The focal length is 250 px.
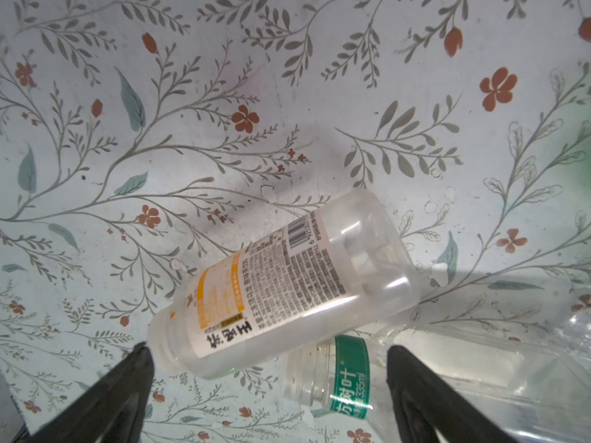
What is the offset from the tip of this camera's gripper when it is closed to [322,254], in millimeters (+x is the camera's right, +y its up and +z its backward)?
(20, 37, -13)

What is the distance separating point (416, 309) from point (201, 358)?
137mm

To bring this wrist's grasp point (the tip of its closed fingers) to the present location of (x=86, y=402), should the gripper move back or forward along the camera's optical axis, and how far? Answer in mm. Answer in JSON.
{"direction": "back", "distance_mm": 32}

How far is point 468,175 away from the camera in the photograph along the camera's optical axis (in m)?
0.144

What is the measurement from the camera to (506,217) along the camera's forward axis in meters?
0.150

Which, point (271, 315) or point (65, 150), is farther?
point (65, 150)

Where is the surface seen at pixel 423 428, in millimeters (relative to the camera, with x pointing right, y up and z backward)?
(41, -62, -83)

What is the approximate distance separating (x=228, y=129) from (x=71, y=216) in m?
0.132

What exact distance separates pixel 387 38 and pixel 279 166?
79 millimetres

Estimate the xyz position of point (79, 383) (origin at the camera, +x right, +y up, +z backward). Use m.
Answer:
(-0.206, -0.145, -0.219)

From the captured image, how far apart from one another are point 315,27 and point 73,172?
0.564 feet

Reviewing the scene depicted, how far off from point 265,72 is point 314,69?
2.6 cm

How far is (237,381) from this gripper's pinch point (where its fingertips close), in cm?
13.9

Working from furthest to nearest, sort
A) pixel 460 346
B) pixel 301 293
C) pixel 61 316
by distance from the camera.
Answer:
pixel 61 316 > pixel 460 346 > pixel 301 293

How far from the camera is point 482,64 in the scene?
0.417ft

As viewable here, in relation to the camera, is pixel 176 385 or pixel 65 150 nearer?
pixel 65 150

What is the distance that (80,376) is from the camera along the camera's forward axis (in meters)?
0.216

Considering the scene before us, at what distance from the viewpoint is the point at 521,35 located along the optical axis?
123 mm

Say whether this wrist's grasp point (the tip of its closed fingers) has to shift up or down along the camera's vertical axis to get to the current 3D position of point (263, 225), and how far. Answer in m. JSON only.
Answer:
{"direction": "up", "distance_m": 0.048}

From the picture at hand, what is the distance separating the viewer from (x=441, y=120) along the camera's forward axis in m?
0.136

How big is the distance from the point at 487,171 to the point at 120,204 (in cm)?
22.3

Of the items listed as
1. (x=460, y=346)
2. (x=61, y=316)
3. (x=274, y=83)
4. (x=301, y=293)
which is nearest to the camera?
(x=301, y=293)

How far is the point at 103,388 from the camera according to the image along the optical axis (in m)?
0.066

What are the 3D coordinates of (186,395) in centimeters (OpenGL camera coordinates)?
(-9.8, -14.6, -21.4)

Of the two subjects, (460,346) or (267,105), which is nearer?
(267,105)

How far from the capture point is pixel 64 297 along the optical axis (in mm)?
188

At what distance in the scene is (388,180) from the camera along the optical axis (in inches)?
5.76
